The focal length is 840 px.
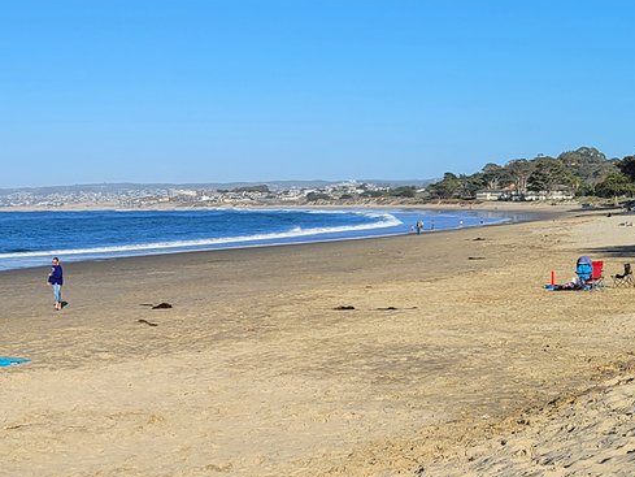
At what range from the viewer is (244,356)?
13.1 meters

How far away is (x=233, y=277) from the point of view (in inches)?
1116

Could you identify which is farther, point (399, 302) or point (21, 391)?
point (399, 302)

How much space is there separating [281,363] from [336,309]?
565cm

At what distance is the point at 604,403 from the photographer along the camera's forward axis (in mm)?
8635

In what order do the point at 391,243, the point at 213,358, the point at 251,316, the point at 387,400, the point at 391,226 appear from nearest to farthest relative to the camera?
the point at 387,400 → the point at 213,358 → the point at 251,316 → the point at 391,243 → the point at 391,226

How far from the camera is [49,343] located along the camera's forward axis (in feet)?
48.4

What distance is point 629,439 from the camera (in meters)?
6.81

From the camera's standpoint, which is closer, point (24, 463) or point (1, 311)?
point (24, 463)

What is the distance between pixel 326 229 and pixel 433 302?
58492 millimetres

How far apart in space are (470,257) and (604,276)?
10338 mm

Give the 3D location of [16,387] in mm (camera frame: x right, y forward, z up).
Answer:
(-4110, 11273, -2042)

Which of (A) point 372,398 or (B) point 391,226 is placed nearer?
(A) point 372,398

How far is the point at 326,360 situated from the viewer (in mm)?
12681

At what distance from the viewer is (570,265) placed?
26990 mm

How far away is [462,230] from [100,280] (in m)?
35.9

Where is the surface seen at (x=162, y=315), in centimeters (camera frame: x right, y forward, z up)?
(-336, 1818, -167)

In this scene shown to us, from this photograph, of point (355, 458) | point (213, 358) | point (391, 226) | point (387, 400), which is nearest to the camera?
point (355, 458)

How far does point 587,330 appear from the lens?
1438 cm

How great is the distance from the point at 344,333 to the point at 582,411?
6911 mm

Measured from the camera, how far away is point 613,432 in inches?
285

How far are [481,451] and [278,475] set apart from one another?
184cm

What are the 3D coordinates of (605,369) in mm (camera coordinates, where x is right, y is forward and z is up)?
(3695, 11164, -1688)
